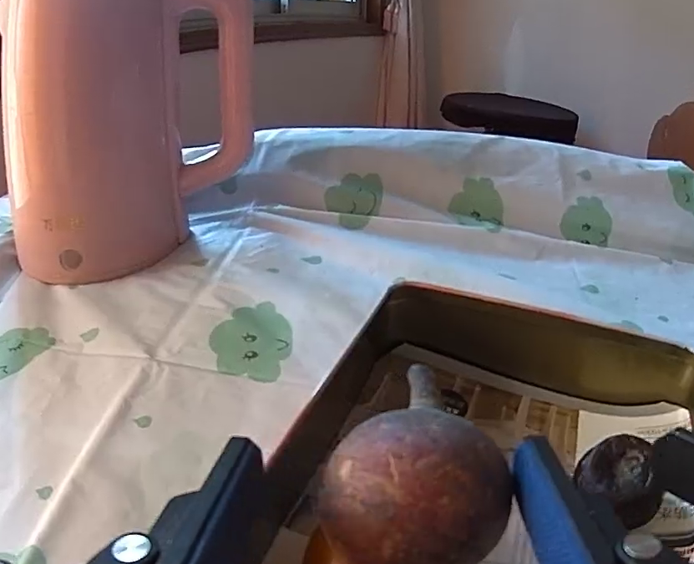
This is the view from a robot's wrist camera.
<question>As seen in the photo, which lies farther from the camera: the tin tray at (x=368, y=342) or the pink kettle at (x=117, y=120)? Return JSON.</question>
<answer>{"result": "pink kettle"}</answer>
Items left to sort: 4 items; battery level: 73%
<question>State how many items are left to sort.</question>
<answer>4 items</answer>
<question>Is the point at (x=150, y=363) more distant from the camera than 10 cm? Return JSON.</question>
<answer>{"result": true}</answer>
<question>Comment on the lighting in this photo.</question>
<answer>Soft, uneven light leaves the tablecloth bright in places and the inside of the tin darker.</answer>
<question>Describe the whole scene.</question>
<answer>A gripper holds a round, reddish-brown fruit-like object with a stem over an open metal tin, with a smaller dark round object nearby. A pink kettle stands to the left on a white tablecloth printed with smiling green shapes. A dark stool, a curtain and part of a window are visible behind the table.</answer>
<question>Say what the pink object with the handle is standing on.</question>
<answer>A patterned tablecloth</answer>
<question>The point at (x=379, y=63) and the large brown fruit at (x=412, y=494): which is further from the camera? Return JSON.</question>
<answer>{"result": "point at (x=379, y=63)"}</answer>
